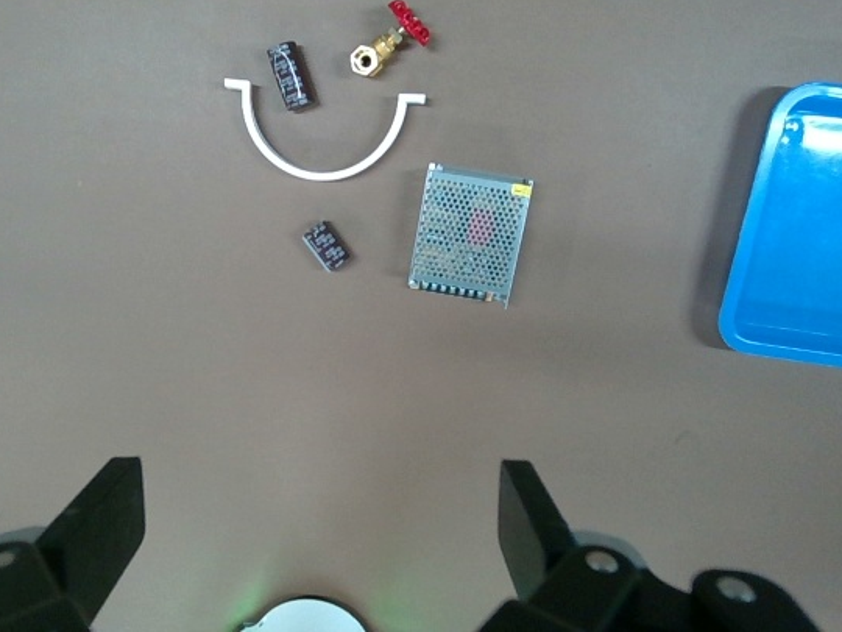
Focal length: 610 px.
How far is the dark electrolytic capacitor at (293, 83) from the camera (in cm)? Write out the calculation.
Physical size: about 6.5 cm
Edges: (280, 43), (302, 108)
Size in pixels = sqrt((302 - 280)^2 + (108 - 43)^2) = 69 px
Distance = focal length * physical size / size in pixels = 610 * 6.5 / 69 = 57.5 cm
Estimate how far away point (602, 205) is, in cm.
61.0
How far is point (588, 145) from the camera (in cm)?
59.9
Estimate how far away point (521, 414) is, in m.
0.661
